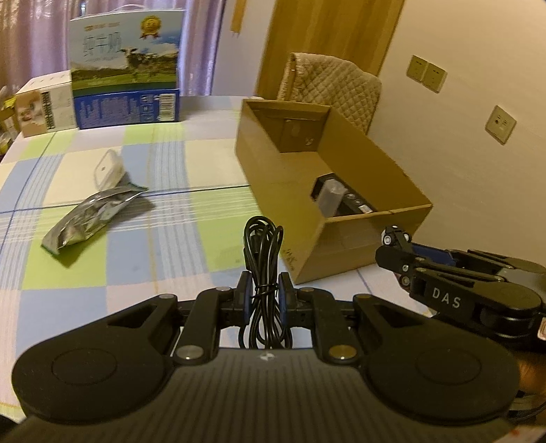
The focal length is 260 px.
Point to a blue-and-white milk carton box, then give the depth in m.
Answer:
(127, 67), 0.457 m

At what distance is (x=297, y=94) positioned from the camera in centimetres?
81.3

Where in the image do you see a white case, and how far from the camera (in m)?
[108,168], 0.378 m

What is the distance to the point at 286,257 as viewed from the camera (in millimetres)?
378

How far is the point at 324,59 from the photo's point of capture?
2.516 feet

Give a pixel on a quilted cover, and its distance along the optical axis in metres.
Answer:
(330,84), 0.831 metres

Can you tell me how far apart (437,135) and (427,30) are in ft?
1.343

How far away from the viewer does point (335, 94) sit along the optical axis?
0.862 m

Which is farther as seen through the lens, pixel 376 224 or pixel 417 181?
pixel 417 181

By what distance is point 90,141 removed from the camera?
1.600 feet

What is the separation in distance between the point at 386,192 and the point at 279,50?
61.7 cm

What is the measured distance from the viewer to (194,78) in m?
1.400

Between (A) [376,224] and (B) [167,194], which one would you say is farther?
(B) [167,194]

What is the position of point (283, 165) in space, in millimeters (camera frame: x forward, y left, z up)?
(338, -14, 74)

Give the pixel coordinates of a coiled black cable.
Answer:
(263,258)

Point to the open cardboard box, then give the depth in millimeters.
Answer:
(344, 234), 305 millimeters

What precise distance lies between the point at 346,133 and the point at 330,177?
0.162m

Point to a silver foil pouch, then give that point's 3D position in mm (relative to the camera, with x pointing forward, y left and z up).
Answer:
[89,217], at (313, 268, 5)

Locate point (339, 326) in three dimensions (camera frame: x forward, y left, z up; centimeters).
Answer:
(7.4, -2.1, -3.2)

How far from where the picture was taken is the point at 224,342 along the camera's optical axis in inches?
11.15

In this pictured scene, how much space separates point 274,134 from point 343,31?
1.888 feet

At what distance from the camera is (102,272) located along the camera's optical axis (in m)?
0.303

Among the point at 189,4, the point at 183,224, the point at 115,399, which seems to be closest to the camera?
the point at 115,399
